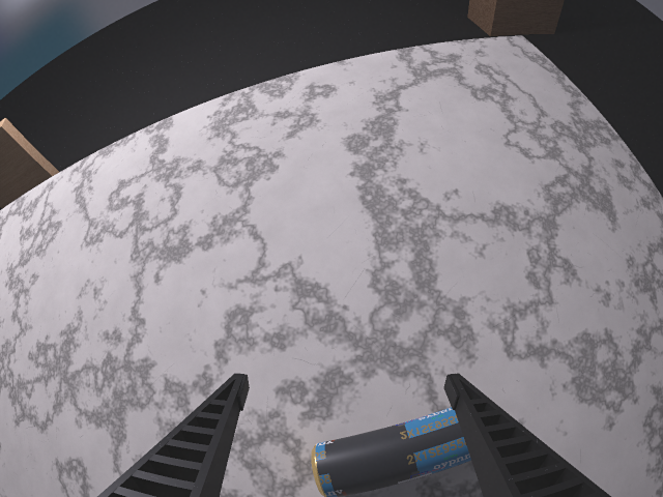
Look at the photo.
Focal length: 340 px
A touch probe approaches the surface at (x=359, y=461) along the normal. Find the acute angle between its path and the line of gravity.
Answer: About 13°.
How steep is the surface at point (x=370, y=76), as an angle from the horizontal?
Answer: About 0°.
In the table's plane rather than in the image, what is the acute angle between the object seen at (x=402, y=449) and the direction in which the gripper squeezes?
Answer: About 14°.
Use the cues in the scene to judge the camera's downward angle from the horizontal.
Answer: About 63°.
